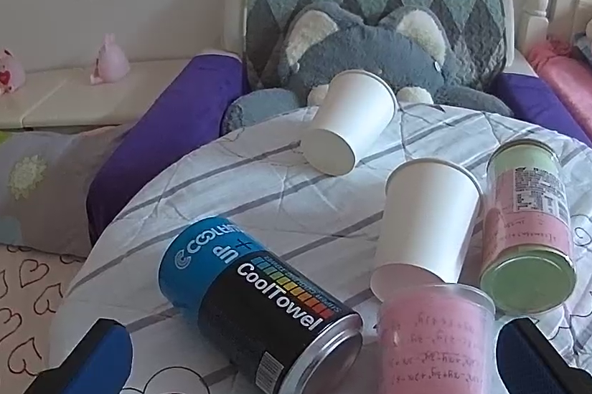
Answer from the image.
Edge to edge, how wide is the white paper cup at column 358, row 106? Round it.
About 6 cm.
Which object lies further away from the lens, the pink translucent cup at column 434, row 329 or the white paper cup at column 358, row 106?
The white paper cup.
